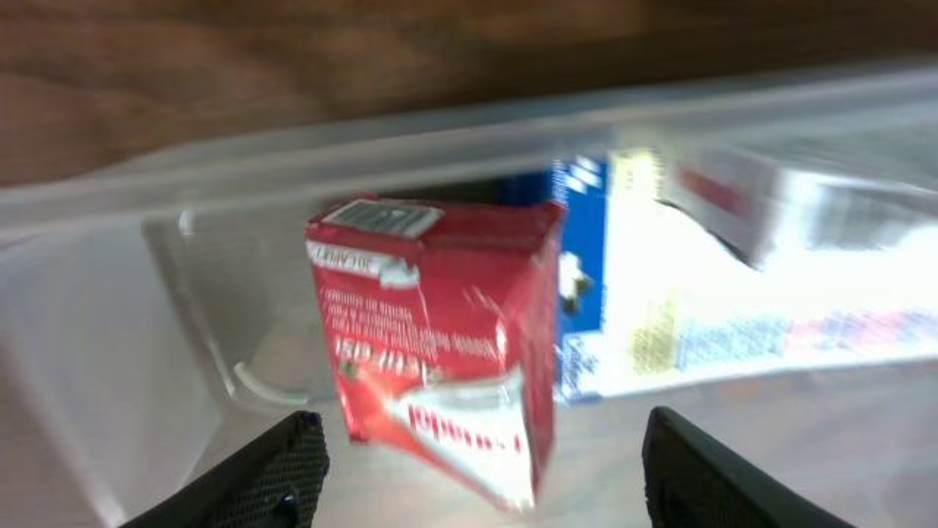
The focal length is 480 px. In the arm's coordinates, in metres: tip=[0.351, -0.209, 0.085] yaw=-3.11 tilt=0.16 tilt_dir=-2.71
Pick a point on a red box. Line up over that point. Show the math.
Red box: pixel (434, 272)
Where the gripper would land: (451, 346)
Error right in the picture ≈ -0.003 m
Error up in the picture ≈ 0.020 m
Picture right, in the arm's axes = (cos(yaw), sin(yaw)) = (cos(-3.11), sin(-3.11)) = (-1.000, -0.032)
Picture up, in the arm's axes = (-sin(yaw), cos(yaw)) = (0.032, -1.000)
Move = error right * picture right + error up * picture up = -0.003 * (-1.000, -0.032) + 0.020 * (0.032, -1.000) = (0.004, -0.020) m
Target = tip + move = (0.351, -0.209) + (0.004, -0.020) = (0.355, -0.229) m
Length of the move = sqrt(0.004^2 + (-0.020)^2) = 0.02040 m
Lined up before the move (within 0.02 m)? 0.02040 >= 0.02, so no
